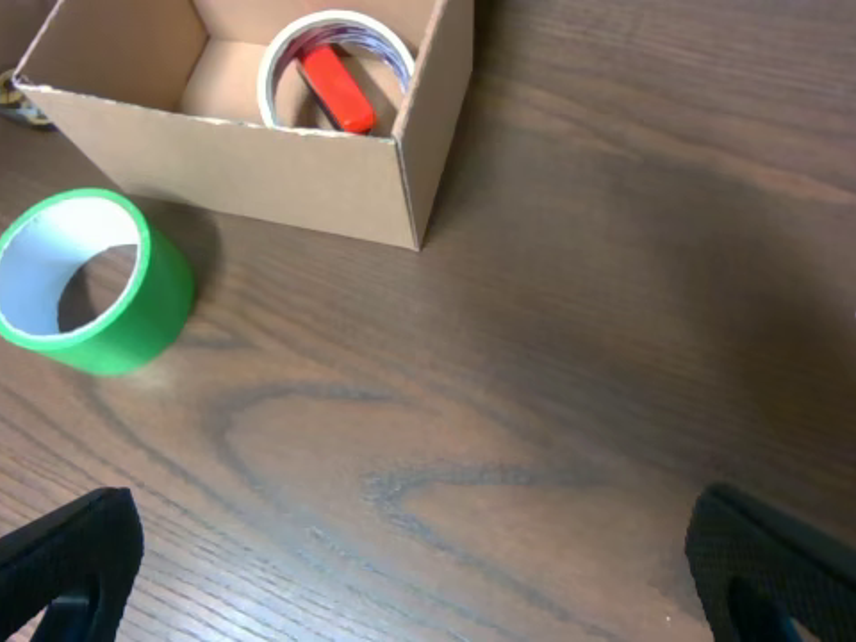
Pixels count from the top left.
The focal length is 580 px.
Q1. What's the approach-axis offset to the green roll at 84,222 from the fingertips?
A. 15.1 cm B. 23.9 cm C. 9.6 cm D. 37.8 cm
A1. B.

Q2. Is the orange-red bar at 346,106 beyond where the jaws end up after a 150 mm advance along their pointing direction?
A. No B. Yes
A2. B.

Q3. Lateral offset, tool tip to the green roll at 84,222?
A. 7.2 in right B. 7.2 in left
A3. B.

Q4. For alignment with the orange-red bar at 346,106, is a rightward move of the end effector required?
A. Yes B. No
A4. B.

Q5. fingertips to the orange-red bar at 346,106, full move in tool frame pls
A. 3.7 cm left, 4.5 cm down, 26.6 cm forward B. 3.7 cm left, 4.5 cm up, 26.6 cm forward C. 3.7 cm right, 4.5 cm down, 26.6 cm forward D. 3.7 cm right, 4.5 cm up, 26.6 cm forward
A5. B.

